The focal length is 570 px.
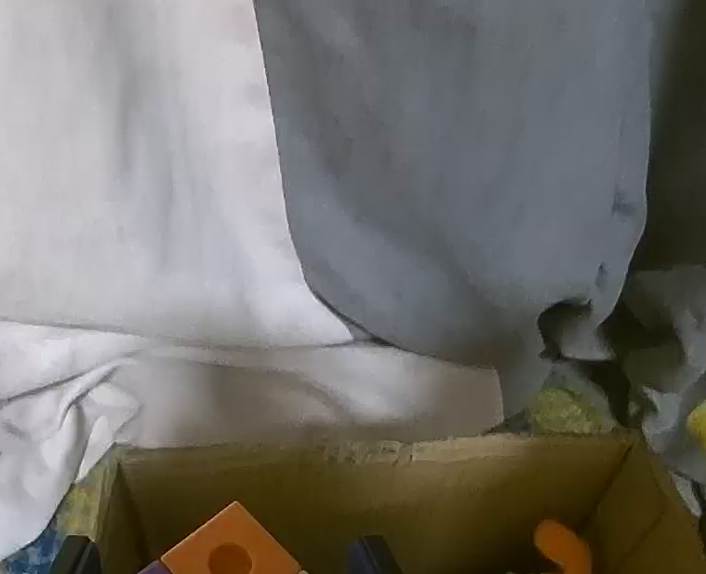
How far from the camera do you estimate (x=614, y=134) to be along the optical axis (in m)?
0.27

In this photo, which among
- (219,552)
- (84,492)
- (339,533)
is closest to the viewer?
(219,552)

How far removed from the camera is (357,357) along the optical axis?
0.41 metres

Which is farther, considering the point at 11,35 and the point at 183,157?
the point at 183,157

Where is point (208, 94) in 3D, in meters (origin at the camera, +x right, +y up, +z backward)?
(-0.074, 0.109, -0.299)

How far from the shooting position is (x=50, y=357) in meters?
0.31

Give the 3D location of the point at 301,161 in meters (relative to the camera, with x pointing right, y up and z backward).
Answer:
(-0.028, 0.074, -0.332)

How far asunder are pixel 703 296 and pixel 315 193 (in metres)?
0.25

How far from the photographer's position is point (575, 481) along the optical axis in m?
0.24

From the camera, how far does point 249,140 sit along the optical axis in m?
0.32

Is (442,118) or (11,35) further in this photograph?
(442,118)

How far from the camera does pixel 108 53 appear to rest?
214mm

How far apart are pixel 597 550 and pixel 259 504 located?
17.8 centimetres

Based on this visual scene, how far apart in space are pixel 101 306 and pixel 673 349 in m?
0.36

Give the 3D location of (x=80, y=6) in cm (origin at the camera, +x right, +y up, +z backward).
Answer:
(-9.9, 11.9, -19.3)

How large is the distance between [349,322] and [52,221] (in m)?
0.22

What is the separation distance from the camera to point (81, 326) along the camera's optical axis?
304 mm

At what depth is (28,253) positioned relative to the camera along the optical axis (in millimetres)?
244

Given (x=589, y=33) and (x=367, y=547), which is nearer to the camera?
(x=367, y=547)

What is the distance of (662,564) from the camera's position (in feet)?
0.69

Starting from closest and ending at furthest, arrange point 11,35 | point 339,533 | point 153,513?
1. point 11,35
2. point 153,513
3. point 339,533

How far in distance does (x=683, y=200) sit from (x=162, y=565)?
0.37m

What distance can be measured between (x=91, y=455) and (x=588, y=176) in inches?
14.26
